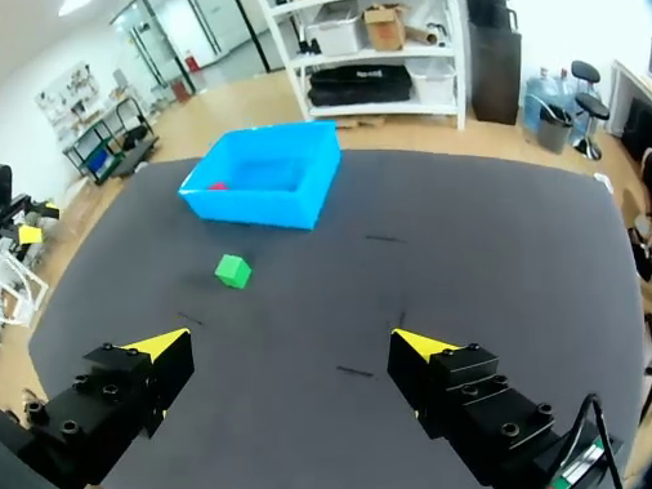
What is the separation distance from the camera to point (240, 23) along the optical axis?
262.3 cm

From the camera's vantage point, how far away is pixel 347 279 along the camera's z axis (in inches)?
12.39

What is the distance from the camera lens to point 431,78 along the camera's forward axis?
1.36 metres

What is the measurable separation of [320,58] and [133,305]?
167.3 cm

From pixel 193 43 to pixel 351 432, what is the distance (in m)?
4.64

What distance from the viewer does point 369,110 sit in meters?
1.67

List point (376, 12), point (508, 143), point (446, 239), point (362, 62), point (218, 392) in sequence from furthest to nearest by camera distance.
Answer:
point (362, 62) → point (508, 143) → point (376, 12) → point (446, 239) → point (218, 392)

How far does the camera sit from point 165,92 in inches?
139.07

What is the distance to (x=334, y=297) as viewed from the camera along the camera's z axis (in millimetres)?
305

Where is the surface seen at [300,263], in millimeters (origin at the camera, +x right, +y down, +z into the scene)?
(-31, 24, 343)

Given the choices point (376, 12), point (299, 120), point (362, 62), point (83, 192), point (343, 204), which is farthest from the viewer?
point (83, 192)

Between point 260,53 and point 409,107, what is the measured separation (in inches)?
98.82

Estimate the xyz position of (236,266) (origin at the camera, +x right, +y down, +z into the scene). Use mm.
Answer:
(-111, 28, 328)

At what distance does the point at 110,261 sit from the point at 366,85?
68.32 inches

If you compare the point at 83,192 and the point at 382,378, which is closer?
the point at 382,378

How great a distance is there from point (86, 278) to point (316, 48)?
5.847 ft

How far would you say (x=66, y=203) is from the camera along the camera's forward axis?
6.997ft

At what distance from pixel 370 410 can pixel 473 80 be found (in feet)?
6.71

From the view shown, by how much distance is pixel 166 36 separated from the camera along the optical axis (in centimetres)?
279.9

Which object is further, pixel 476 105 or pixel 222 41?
pixel 222 41

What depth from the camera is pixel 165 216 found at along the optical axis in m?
0.48

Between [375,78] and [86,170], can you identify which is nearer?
[375,78]

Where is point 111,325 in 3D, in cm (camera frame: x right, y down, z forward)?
(-36.3, 14.3, 34.6)
